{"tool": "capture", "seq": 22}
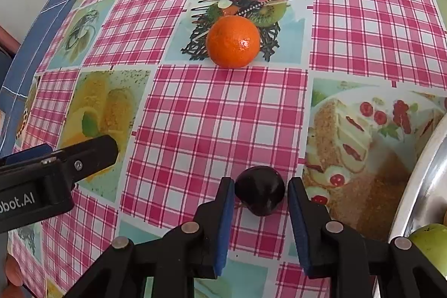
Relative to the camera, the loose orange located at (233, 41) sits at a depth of 5.4 inches.
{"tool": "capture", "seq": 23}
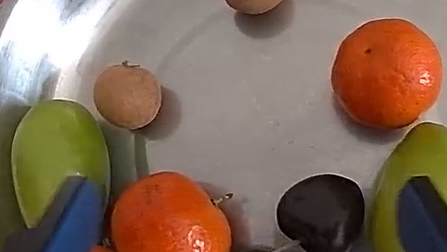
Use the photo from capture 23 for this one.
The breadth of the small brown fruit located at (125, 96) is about 1.0 inches.
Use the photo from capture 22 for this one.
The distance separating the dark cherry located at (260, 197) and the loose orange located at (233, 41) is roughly 3.7 inches.
